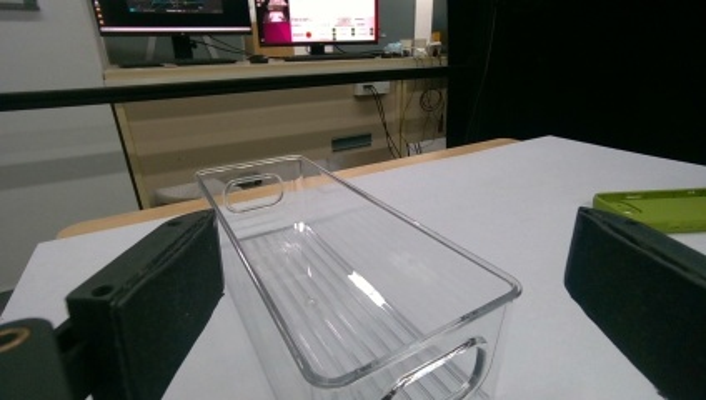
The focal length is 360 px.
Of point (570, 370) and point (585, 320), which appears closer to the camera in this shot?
point (570, 370)

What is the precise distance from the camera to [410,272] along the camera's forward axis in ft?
0.730

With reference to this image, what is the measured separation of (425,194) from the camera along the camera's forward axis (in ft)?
1.476

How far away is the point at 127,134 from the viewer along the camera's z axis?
49.26 inches

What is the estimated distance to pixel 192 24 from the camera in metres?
1.575

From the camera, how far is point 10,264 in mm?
1184

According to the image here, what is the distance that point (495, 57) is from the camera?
1.438 metres

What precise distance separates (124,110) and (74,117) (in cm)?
14.3

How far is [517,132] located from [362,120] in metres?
0.683

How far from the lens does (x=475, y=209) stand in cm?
40.4

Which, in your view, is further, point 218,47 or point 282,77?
point 218,47

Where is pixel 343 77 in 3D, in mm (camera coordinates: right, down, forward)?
(-36, -419, 1235)

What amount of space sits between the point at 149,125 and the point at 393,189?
1.163 meters

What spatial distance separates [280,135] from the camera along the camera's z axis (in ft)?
5.060

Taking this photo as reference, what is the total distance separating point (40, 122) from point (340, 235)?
1.280 metres

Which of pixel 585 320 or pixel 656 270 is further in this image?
pixel 585 320

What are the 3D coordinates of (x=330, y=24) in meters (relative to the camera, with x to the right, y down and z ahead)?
(-0.119, -0.876, 1.794)
